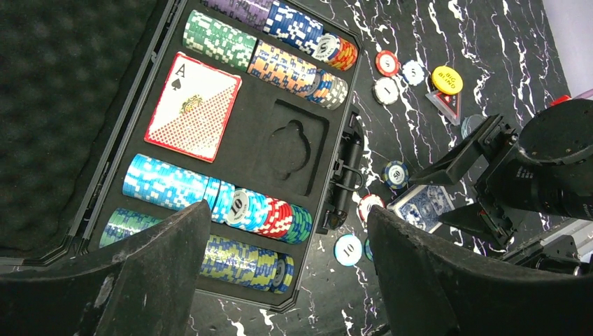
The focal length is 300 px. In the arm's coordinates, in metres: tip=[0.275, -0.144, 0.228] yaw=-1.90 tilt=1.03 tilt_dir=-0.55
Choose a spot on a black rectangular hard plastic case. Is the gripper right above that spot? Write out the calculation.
Black rectangular hard plastic case: at (255, 179)
Where the gripper would land: (233, 206)
Error right in the picture ≈ 0.024 m
Error up in the picture ≈ 0.028 m
Picture right, in the arm's axes = (cos(yaw), sin(yaw)) = (cos(-1.90), sin(-1.90)) = (-0.323, -0.946)
Picture up, in the arm's axes = (-sin(yaw), cos(yaw)) = (0.946, -0.323)
Move = error right · picture right + error up · picture up = 0.024 · (-0.323, -0.946) + 0.028 · (0.946, -0.323) = (0.019, -0.032) m
New position = tip + move = (0.275, -0.144) + (0.019, -0.032) = (0.294, -0.176) m
Length of the move = √(0.019² + (-0.032)²) = 0.037 m
Lined up (within 0.02 m)? 0.037 ≥ 0.02, so no
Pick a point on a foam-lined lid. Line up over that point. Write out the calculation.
Foam-lined lid: at (64, 84)
Where the gripper would land: (233, 206)
Error right in the picture ≈ -0.144 m
Error up in the picture ≈ 0.100 m
Picture right, in the arm's axes = (cos(yaw), sin(yaw)) = (cos(-1.90), sin(-1.90)) = (-0.323, -0.946)
Picture up, in the arm's axes = (-sin(yaw), cos(yaw)) = (0.946, -0.323)
Move = error right · picture right + error up · picture up = -0.144 · (-0.323, -0.946) + 0.100 · (0.946, -0.323) = (0.141, 0.104) m
New position = tip + move = (0.275, -0.144) + (0.141, 0.104) = (0.416, -0.040) m
Length of the move = √(0.141² + 0.104²) = 0.175 m
Lined up before moving (within 0.02 m)? 0.175 ≥ 0.02, so no
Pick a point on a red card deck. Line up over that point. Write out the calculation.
Red card deck: at (194, 106)
Where the gripper would land: (233, 206)
Error right in the picture ≈ -0.040 m
Error up in the picture ≈ 0.093 m
Picture right, in the arm's axes = (cos(yaw), sin(yaw)) = (cos(-1.90), sin(-1.90)) = (-0.323, -0.946)
Picture up, in the arm's axes = (-sin(yaw), cos(yaw)) = (0.946, -0.323)
Move = error right · picture right + error up · picture up = -0.040 · (-0.323, -0.946) + 0.093 · (0.946, -0.323) = (0.101, 0.008) m
New position = tip + move = (0.275, -0.144) + (0.101, 0.008) = (0.376, -0.136) m
Length of the move = √(0.101² + 0.008²) = 0.101 m
Lined up before moving (within 0.02 m)? 0.101 ≥ 0.02, so no
